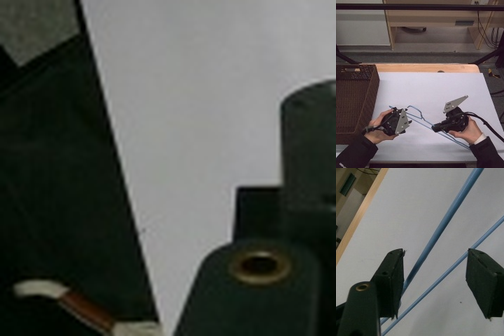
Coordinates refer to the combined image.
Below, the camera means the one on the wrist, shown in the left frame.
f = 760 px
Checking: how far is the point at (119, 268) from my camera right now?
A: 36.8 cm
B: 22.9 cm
A
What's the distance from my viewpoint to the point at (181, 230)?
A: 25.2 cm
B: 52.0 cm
A
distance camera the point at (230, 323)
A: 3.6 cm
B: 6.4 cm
B
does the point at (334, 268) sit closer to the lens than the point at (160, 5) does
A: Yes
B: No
A
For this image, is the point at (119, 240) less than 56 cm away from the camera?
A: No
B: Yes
B
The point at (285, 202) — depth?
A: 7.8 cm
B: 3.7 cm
A
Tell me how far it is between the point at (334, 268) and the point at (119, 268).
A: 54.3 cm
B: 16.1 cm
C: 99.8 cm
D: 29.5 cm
D
